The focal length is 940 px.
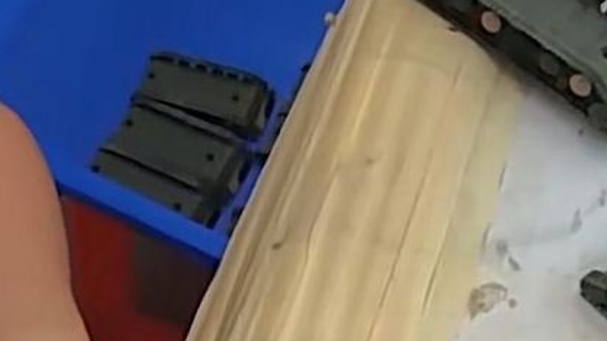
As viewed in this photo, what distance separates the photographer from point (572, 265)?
0.31 meters

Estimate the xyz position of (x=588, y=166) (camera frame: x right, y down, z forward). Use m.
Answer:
(0.095, -0.001, 0.327)

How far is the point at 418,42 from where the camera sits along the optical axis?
0.34m

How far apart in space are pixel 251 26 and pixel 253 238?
587 millimetres

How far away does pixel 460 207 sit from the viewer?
0.31 m

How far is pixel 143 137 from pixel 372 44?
0.34m

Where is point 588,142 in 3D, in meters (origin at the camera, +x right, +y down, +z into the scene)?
(0.097, -0.010, 0.334)

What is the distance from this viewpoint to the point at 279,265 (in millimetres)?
301

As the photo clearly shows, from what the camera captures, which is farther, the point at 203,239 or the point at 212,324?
the point at 203,239

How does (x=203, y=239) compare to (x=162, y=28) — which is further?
(x=162, y=28)

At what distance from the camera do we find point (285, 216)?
1.013 ft

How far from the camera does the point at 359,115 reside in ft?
1.08

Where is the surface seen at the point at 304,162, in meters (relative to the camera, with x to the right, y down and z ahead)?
(0.000, -0.003, 0.324)

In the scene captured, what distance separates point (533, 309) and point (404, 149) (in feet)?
0.21

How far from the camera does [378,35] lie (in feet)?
1.15

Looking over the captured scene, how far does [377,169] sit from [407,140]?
1.5 cm

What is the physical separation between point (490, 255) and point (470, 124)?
0.05 meters

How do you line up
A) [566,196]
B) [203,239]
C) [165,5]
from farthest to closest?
1. [165,5]
2. [203,239]
3. [566,196]

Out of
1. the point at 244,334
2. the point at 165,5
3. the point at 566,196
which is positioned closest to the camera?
the point at 244,334

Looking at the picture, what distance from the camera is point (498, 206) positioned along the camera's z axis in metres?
0.32

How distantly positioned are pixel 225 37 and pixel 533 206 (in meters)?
0.60

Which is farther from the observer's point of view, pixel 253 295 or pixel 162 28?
pixel 162 28

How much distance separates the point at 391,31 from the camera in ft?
1.15
